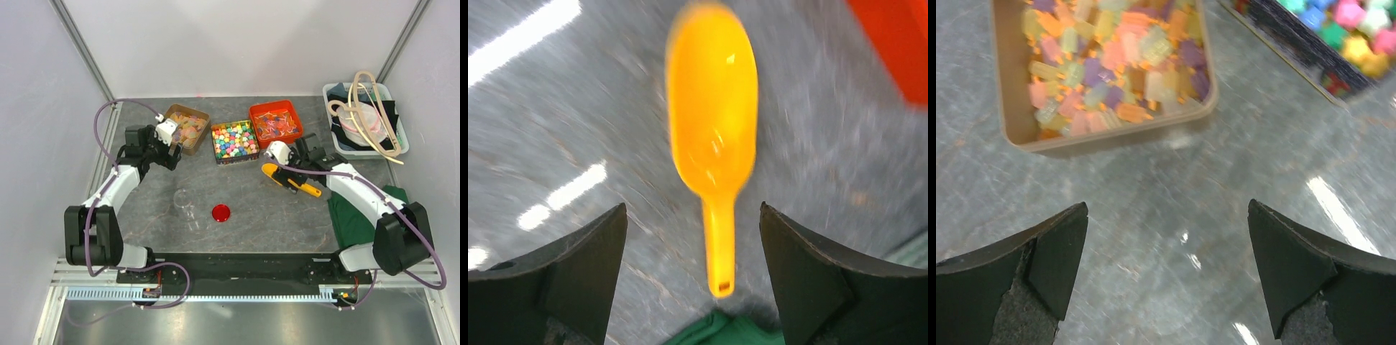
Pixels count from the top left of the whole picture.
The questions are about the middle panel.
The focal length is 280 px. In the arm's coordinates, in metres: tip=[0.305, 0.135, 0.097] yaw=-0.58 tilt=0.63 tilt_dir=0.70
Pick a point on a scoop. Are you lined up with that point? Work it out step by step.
Scoop: at (713, 128)
Where the gripper would land if lowered vertically: (671, 170)
Error right in the image ~ 0.026 m
Error up in the image ~ 0.036 m
Image right, in the arm's axes = (cos(yaw), sin(yaw)) = (cos(-0.58), sin(-0.58)) = (0.836, -0.548)
Image up, in the arm's axes = (-sin(yaw), cos(yaw)) = (0.548, 0.836)
Move = error right * image right + error up * image up = 0.026 * (0.836, -0.548) + 0.036 * (0.548, 0.836) = (0.041, 0.016) m
Goal = tip + move = (0.305, 0.135) + (0.041, 0.016) = (0.346, 0.151) m
Distance to move = sqrt(0.041**2 + 0.016**2) = 0.044 m
Lined up (within 0.02 m)? 0.044 >= 0.02, so no
